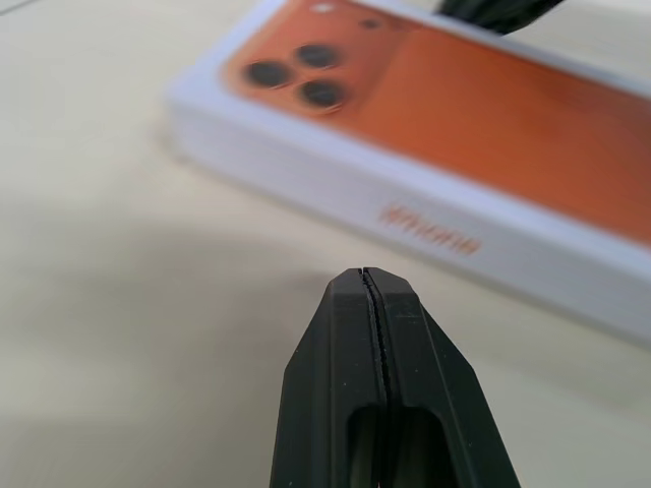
Q1. What's the range from the camera to the spot at pixel (360, 304)? Answer in mm. A rough figure will do. Leave out the unit.
A1. 74

Q2. Could you tell me how far apart the spot at pixel (354, 132) and the spot at pixel (241, 85) really are? Answer in mm. A rough figure will do. Leave out the unit.
A2. 39

Q3. Check which of the spot at pixel (401, 299) and the spot at pixel (241, 85) is farther from the camera.
A3. spot at pixel (241, 85)

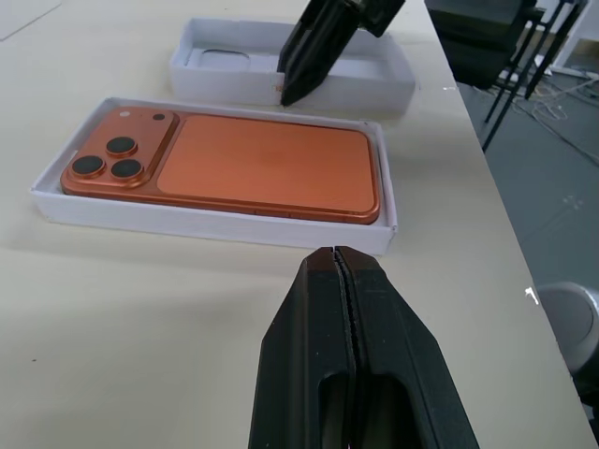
Q4. What's the range from the camera to the spot at pixel (106, 193)? Answer in mm. A rough figure will do. Leave out the unit.
A4. 178

Q5. Could you tell me how far apart the flat insert at (226, 61) and the spot at pixel (21, 23) really are? Answer in mm. A rough figure will do. Leave out the unit.
A5. 199

Q6. Check which of the flat insert at (226, 61) and the spot at pixel (353, 253) is farther from the camera.
A6. flat insert at (226, 61)

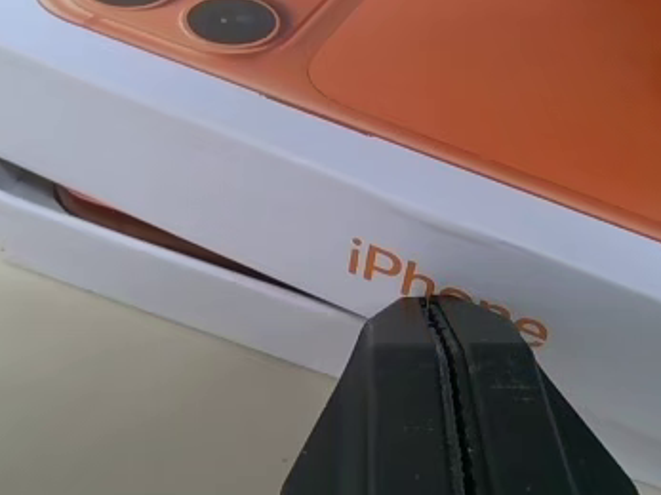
Q7. What's the range from the camera to the phone at (103, 212)? Answer in mm. A rough figure will do. Leave out the unit.
A7. 129

Q8. Could you tell me how far apart the phone at (103, 212) and the white box at (130, 263) really are? Answer in mm. A rough figure will do. Leave out the unit.
A8. 10

Q9. Check which of the spot at pixel (581, 273) and the white box at (130, 263) is farther from the camera.
A9. white box at (130, 263)

